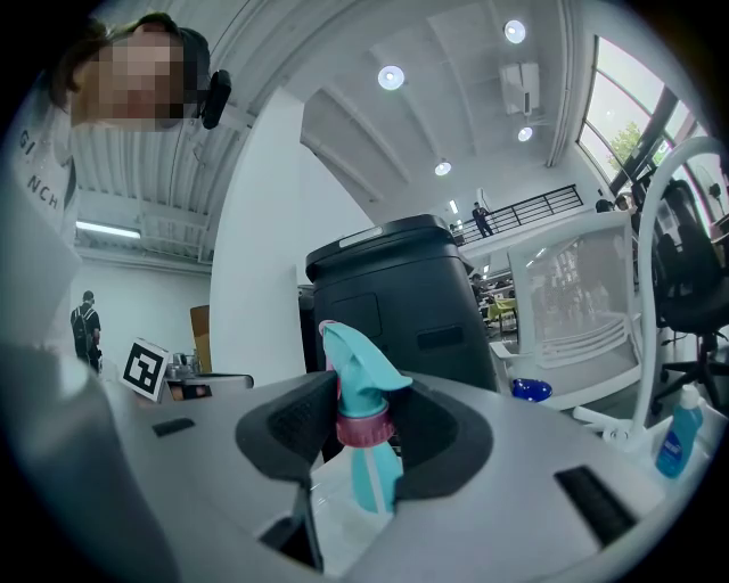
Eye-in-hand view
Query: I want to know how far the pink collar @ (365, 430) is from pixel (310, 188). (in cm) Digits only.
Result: 266.9
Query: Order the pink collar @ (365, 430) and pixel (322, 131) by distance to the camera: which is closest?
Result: pink collar @ (365, 430)
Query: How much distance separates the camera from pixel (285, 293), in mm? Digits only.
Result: 502
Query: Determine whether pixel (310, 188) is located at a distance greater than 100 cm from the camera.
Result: Yes
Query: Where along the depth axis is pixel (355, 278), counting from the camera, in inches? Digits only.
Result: 20.0
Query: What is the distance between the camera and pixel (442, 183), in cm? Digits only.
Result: 477.1
